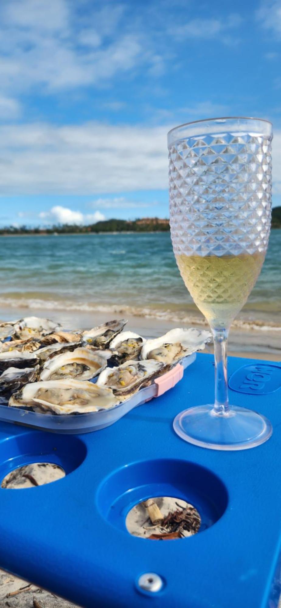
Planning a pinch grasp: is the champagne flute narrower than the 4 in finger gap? yes
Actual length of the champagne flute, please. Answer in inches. ~8.0 in
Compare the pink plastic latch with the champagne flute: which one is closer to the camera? the champagne flute
